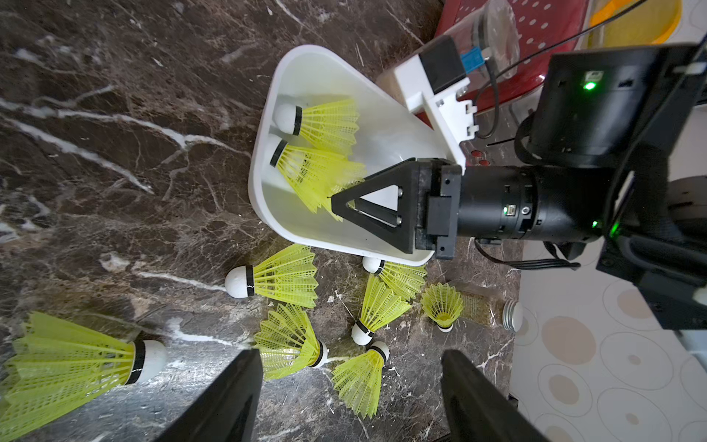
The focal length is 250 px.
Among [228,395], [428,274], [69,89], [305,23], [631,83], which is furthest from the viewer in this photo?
[428,274]

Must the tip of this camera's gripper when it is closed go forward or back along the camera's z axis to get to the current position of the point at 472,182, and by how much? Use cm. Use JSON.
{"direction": "forward", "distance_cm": 9.2}

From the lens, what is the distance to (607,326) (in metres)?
0.577

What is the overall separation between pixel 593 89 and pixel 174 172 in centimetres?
29.0

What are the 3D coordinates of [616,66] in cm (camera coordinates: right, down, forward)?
(13.6, -7.4, 12.6)

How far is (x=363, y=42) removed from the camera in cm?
32.7

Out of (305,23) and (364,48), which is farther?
(364,48)

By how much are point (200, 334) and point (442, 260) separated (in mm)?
378

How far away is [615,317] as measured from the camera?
57.0 cm

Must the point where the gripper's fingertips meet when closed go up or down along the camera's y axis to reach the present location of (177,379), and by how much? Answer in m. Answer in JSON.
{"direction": "down", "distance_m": 0.076}

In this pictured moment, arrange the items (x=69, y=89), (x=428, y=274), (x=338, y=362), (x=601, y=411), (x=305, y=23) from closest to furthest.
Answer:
(x=69, y=89), (x=305, y=23), (x=338, y=362), (x=428, y=274), (x=601, y=411)

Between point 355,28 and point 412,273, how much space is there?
12.03 inches

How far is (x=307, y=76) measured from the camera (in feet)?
0.776

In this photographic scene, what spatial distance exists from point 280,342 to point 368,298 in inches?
4.55

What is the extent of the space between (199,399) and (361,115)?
27.9cm

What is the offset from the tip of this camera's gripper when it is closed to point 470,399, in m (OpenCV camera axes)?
(0.036, -0.001, -0.022)

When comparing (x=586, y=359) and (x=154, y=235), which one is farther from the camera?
(x=586, y=359)

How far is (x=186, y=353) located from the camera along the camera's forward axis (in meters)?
0.214

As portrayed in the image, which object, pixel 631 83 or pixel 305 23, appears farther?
pixel 305 23

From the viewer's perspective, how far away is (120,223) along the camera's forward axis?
187 millimetres

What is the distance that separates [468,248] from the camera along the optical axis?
19.77 inches

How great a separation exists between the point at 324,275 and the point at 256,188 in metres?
0.148

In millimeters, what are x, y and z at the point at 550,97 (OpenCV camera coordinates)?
(123, -71, 151)

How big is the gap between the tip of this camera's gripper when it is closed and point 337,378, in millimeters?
252

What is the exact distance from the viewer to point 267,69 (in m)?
0.251

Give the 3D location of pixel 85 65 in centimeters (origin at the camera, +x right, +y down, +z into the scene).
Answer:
(-18.7, -10.3, 17.5)

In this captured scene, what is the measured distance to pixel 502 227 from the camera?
18.5cm
